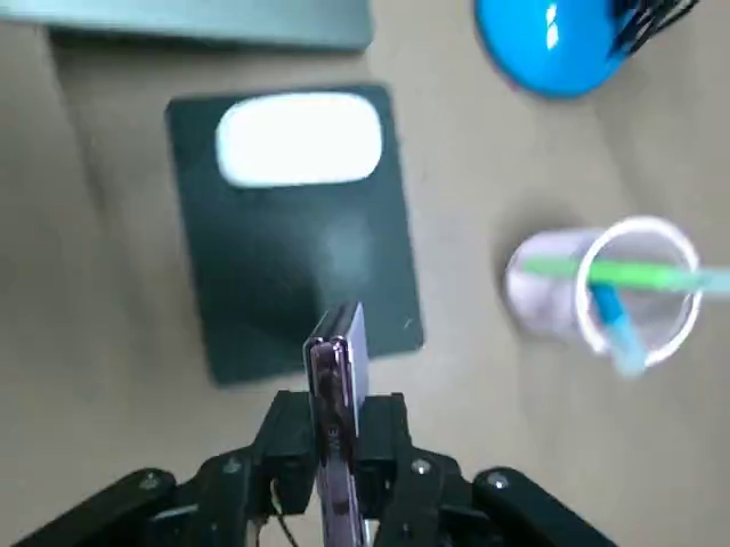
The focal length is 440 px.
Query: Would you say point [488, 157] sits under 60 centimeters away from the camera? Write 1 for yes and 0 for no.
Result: 1
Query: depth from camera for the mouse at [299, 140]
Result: roughly 29.7 centimeters
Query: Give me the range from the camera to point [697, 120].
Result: roughly 38.2 centimeters
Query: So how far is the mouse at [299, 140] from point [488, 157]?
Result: roughly 15.1 centimeters
